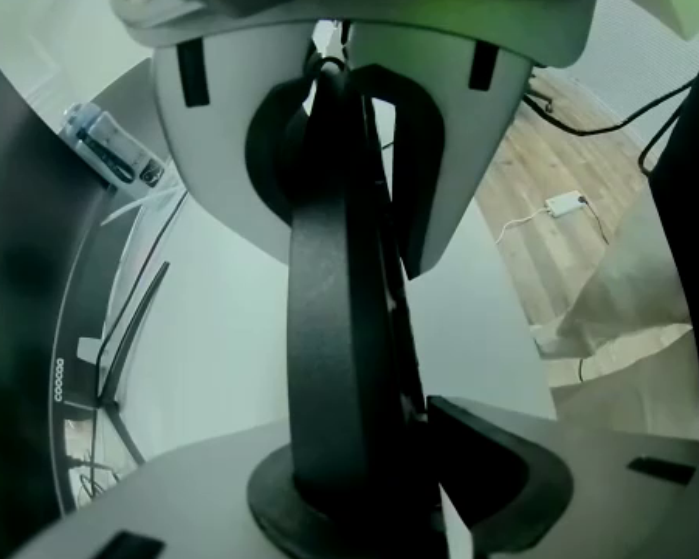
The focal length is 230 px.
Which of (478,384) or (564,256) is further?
(564,256)

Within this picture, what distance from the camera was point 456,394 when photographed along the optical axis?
0.128 meters

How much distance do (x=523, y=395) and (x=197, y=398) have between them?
0.278 meters

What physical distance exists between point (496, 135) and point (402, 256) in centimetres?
6.0

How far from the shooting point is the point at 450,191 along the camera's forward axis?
73 mm

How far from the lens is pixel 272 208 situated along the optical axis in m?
0.073

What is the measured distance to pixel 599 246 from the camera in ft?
2.453

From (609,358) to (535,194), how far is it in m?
0.909

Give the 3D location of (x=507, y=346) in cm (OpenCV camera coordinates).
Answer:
(10.3, 4.5, 12.8)

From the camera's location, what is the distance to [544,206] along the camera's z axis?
0.919 m

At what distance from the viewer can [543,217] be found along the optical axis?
907 mm

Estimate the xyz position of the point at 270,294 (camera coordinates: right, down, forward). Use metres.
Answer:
(-0.073, 0.014, 0.217)

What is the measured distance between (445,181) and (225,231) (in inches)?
11.21

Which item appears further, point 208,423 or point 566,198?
point 566,198

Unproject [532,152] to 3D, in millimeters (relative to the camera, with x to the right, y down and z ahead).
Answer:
(1091, -821, 1070)

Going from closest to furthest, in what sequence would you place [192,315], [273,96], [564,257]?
1. [273,96]
2. [192,315]
3. [564,257]

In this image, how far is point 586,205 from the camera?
0.834 metres

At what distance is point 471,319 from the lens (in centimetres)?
14.4

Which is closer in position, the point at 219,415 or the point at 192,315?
the point at 219,415

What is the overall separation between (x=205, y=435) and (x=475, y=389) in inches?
9.36

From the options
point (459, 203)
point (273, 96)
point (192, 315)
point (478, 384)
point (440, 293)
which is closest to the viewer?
point (273, 96)

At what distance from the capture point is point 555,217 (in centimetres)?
88.1

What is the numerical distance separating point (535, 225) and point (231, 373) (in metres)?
1.286
